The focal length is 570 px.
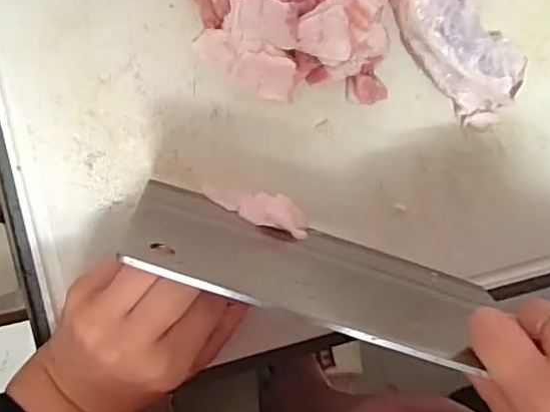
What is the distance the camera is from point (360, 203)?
1.105ft

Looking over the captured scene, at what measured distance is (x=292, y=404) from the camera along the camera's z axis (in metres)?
0.499

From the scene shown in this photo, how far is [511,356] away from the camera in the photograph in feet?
0.751

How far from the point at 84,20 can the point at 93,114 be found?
0.052 m

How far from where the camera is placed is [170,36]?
29.9cm

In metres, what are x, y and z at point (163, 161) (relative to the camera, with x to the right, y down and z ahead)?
(-0.063, -0.026, 0.312)

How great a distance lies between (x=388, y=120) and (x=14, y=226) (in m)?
0.218

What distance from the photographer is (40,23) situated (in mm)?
289

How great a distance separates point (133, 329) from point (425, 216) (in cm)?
17.9

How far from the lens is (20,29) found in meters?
0.288

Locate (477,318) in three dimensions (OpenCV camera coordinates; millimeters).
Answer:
(79, 42, 245)

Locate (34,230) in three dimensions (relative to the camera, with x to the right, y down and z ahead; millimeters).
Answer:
(-133, 12, 309)

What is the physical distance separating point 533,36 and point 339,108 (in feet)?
0.415

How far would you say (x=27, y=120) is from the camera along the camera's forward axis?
29.6cm

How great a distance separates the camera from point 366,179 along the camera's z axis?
0.335 meters

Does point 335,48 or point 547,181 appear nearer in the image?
point 335,48

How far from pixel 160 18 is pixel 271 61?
0.221ft

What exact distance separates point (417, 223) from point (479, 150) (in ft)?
0.187

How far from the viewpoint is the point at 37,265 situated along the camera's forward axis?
313 millimetres
